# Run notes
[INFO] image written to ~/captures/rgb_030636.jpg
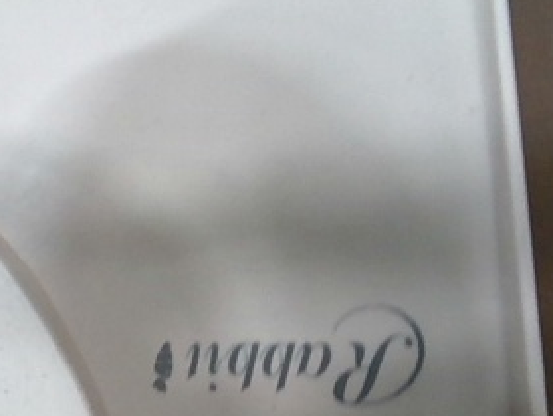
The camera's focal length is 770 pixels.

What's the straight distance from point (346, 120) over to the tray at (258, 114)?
distance from point (346, 120) to the tray at (258, 114) is roughly 0.025m
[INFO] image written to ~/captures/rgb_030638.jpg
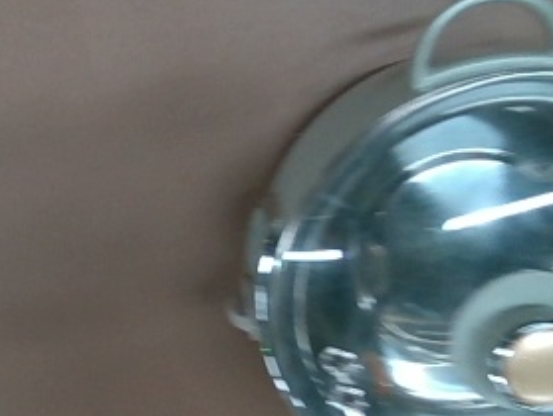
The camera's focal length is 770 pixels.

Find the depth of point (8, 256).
In this image, the depth of point (8, 256) is roughly 0.523m.
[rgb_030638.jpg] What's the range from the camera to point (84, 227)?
The distance between the lens and point (84, 227) is 0.518m.
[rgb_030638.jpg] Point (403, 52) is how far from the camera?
The camera sees point (403, 52) at a depth of 0.497m.
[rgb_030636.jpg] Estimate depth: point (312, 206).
Point (312, 206) sits 0.209m from the camera.
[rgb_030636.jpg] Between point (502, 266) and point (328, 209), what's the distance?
The real-world distance between point (502, 266) and point (328, 209) is approximately 0.046m.
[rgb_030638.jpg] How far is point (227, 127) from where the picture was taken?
Measured from the camera, point (227, 127) is 0.505m away.
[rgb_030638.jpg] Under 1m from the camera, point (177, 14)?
yep
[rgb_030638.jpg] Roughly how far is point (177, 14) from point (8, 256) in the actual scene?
The distance from point (177, 14) to point (8, 256) is 0.202m.
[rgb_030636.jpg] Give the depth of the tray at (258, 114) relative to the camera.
The depth at the tray at (258, 114) is 0.213m.
